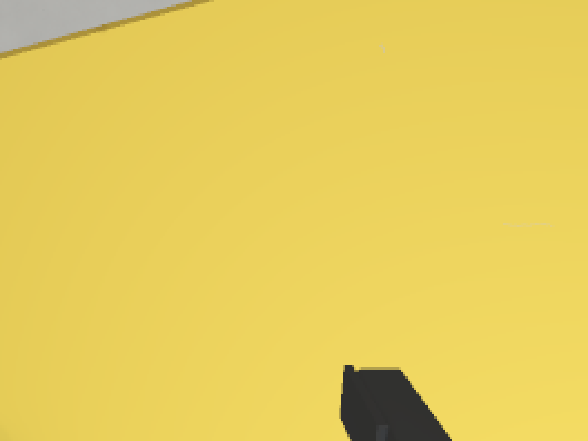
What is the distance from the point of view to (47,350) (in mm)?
241

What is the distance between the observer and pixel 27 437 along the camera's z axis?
251 millimetres

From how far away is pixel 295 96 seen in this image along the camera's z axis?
232 mm

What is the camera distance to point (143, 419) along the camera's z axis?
26.0 centimetres

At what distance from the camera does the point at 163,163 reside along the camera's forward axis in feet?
0.749

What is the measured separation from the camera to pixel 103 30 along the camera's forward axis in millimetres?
210

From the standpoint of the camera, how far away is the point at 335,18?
22.7 centimetres

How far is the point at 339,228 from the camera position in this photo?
25.1cm
